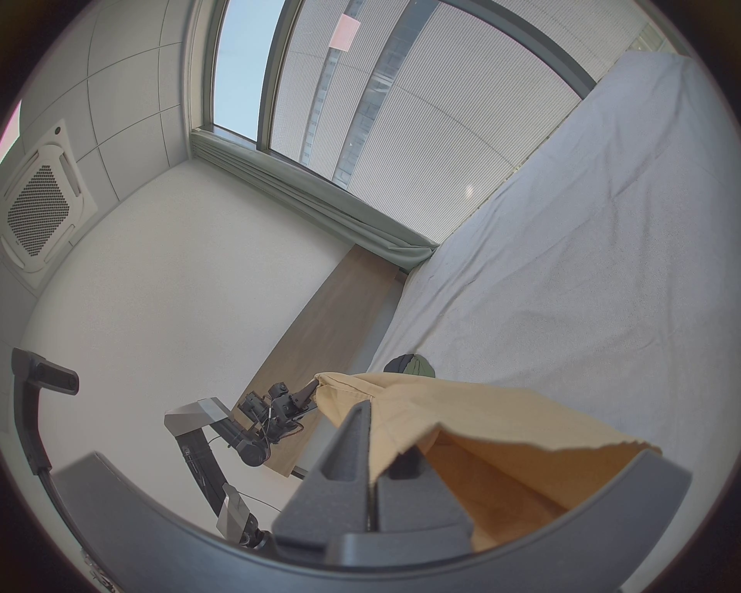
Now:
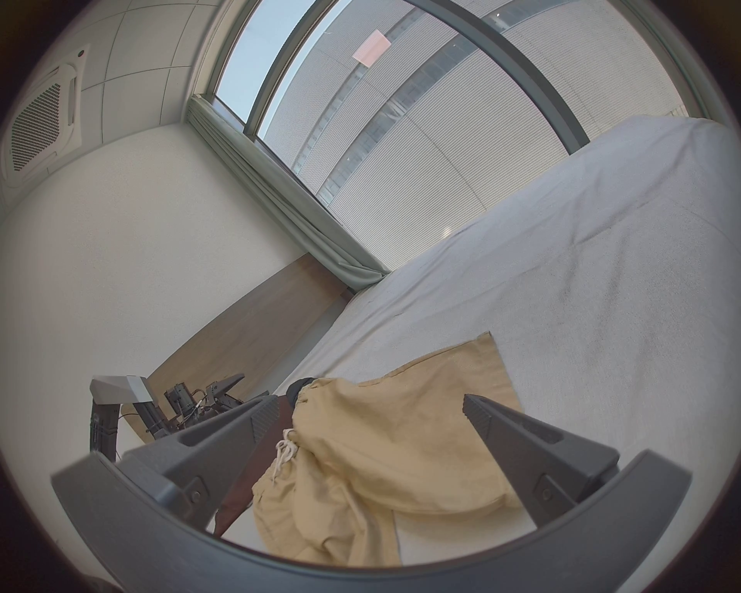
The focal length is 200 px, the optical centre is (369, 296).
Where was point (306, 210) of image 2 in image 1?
[344, 206]
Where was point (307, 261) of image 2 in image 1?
[356, 252]
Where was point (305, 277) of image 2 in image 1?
[359, 268]
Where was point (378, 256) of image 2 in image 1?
[421, 232]
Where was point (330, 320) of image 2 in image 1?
[392, 302]
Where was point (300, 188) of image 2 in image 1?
[332, 187]
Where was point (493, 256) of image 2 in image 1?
[545, 214]
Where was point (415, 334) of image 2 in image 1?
[498, 295]
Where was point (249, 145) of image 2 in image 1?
[269, 159]
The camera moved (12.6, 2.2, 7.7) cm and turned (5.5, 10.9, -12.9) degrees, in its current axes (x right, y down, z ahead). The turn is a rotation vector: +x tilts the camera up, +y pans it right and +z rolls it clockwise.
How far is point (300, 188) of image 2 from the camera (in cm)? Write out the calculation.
In image 1: (332, 187)
Lens distortion: too large to triangulate
Depth ≈ 117.7 cm
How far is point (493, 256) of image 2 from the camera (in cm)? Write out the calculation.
In image 1: (545, 214)
Lens distortion: too large to triangulate
Depth ≈ 43.9 cm
